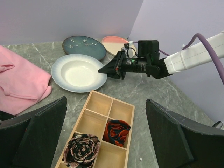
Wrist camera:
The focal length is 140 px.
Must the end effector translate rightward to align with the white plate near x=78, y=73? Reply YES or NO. NO.
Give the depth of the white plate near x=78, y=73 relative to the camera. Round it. Approximately 55 centimetres.
